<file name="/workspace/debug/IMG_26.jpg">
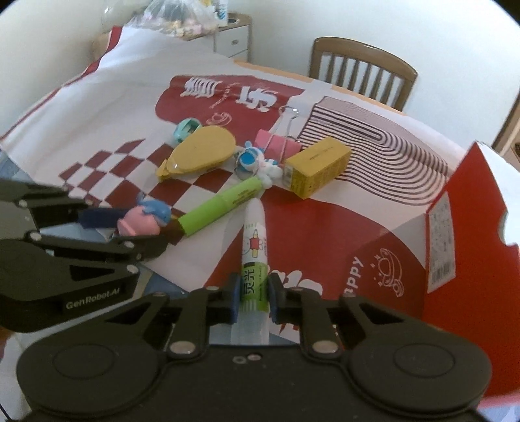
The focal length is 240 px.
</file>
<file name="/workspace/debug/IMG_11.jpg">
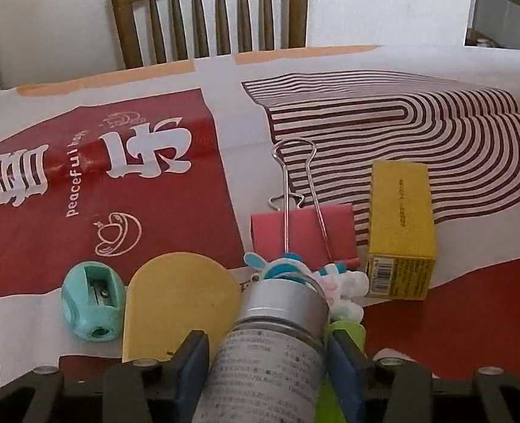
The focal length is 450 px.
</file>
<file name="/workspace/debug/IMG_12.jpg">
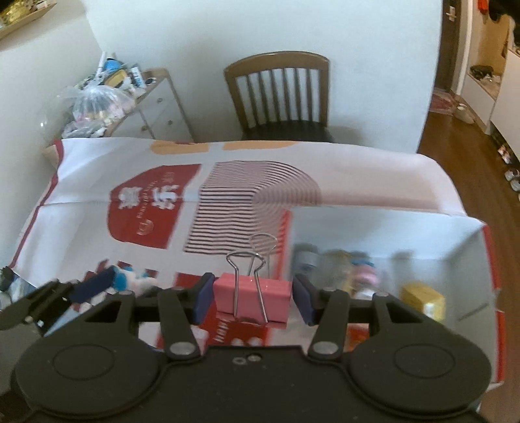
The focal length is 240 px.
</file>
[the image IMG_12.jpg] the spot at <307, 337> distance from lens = 28.4cm
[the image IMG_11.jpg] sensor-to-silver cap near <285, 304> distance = 16.0cm
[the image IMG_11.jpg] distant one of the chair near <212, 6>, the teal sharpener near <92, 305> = the chair
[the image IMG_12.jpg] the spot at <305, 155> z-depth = 47.3cm
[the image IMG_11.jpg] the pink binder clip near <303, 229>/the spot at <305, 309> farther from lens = the pink binder clip near <303, 229>
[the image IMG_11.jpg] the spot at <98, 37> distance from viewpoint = 96.9cm
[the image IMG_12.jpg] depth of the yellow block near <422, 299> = 22.0cm
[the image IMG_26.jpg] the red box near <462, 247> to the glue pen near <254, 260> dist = 16.3cm
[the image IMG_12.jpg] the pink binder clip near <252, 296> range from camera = 13.0cm
